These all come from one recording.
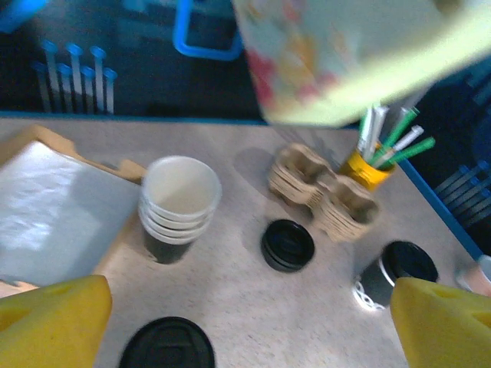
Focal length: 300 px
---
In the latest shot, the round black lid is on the left.
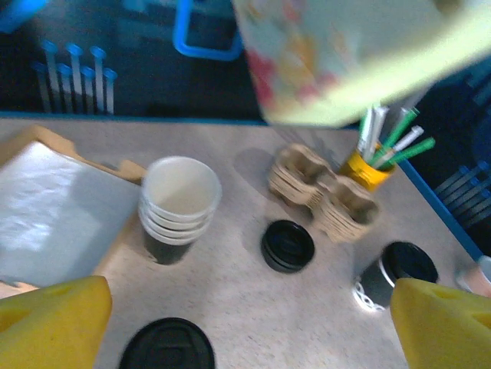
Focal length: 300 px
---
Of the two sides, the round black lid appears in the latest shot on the left.
